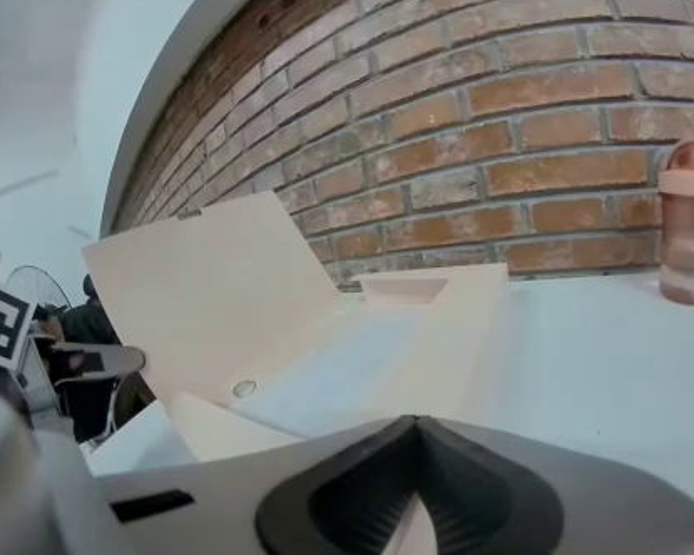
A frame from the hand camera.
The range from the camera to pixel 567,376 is 14 cm.
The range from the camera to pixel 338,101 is 40 cm.
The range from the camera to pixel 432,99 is 31 cm.
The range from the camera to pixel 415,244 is 41 cm.
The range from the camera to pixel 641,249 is 19 cm.
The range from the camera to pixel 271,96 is 48 cm.
